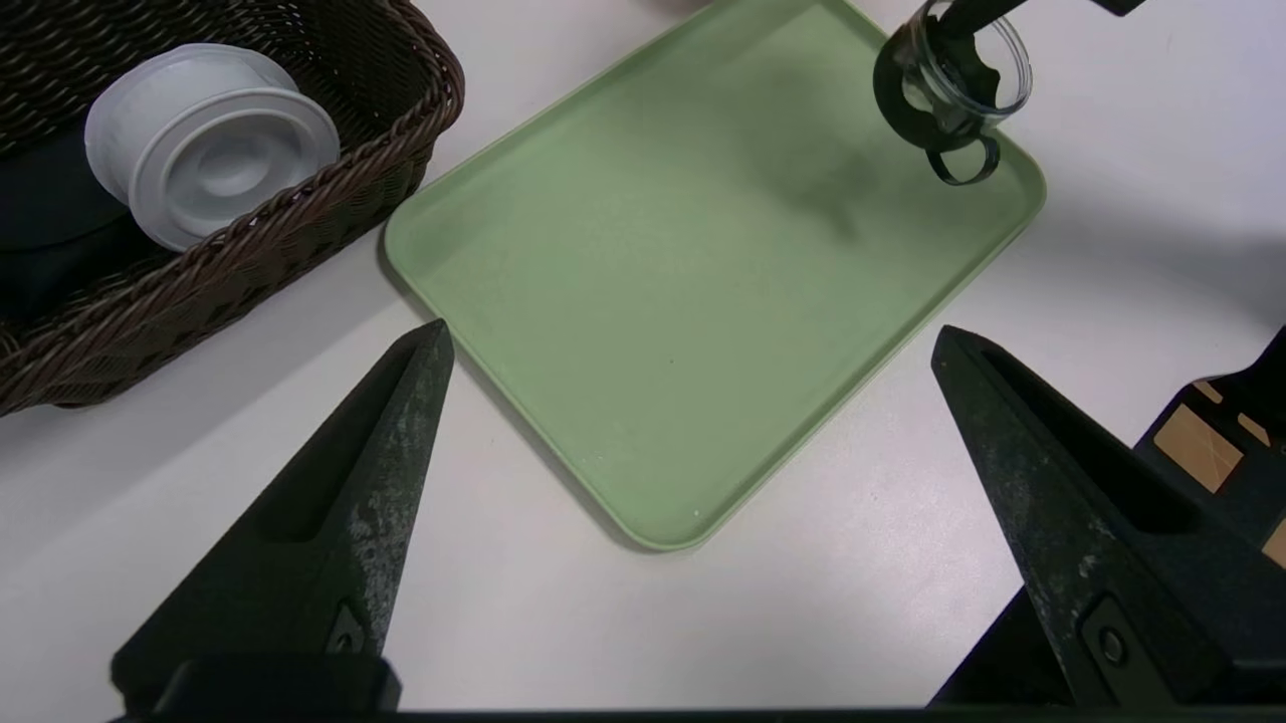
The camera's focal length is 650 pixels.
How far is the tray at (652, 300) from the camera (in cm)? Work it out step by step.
True size: about 27.3 cm
Opposite edges: (596, 78), (860, 388)
Size in the image = sqrt((860 - 596)^2 + (388 - 78)^2) = 407 px
Depth = focal length * true size / size in the image = 650 * 27.3 / 407 = 43.6 cm
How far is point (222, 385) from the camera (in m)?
0.365
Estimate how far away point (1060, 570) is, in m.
0.088
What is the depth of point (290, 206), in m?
0.296
